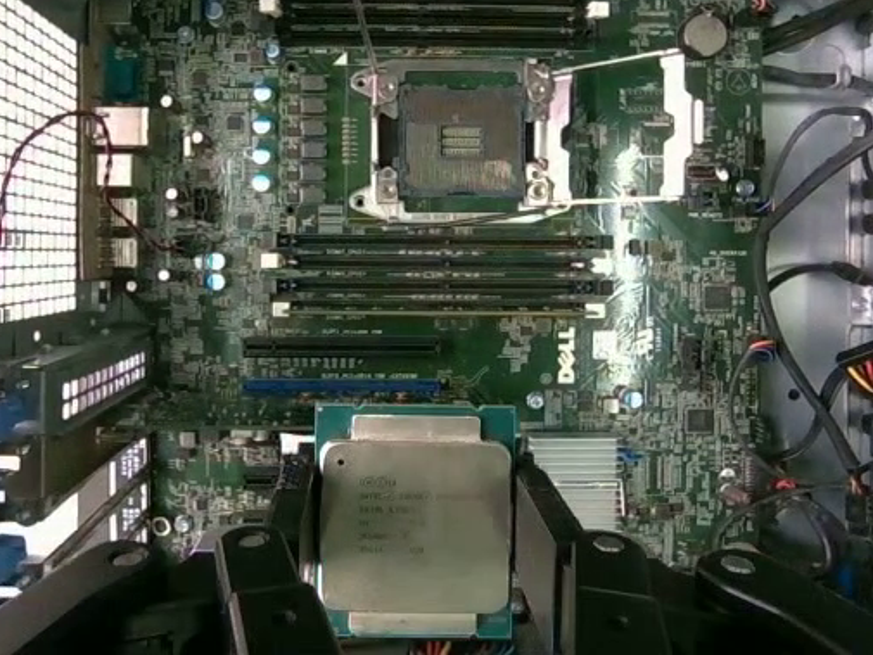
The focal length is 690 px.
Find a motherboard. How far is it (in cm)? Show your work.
Location: (441, 178)
Edge pixels: (111, 253), (747, 259)
Span in pixels = sqrt((747 - 111)^2 + (259 - 253)^2) = 636 px
Actual span: about 29.4 cm
Depth = focal length * actual span / span in pixels = 690 * 29.4 / 636 = 31.9 cm
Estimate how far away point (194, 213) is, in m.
0.311
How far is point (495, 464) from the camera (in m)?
0.150
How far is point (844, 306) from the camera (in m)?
0.335
